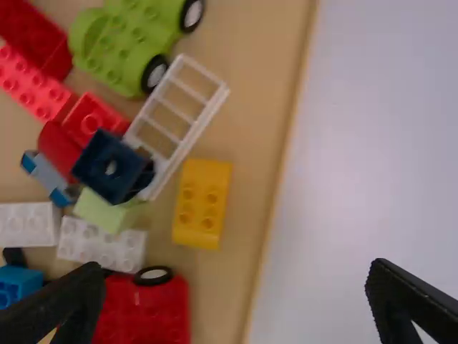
<question>Fingertips to the yellow block at (203, 205): how far?
Options: 9.4 cm | 16.6 cm | 5.4 cm</question>
<answer>9.4 cm</answer>
